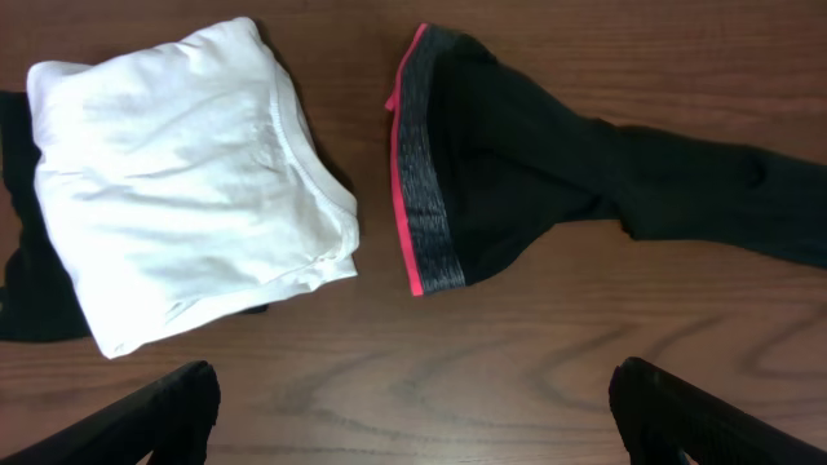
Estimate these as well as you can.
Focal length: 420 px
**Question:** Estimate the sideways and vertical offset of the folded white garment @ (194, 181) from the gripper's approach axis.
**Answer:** left: 16.2 centimetres, then down: 2.9 centimetres

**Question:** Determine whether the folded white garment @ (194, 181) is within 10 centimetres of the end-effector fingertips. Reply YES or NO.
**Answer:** NO

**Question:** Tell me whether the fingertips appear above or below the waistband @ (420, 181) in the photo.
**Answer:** below

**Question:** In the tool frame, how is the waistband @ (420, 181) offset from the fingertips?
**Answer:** right: 0.4 centimetres, then down: 4.8 centimetres, then forward: 27.4 centimetres

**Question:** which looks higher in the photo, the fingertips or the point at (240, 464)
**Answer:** the fingertips

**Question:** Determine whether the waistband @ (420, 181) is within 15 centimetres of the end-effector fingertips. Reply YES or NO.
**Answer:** NO

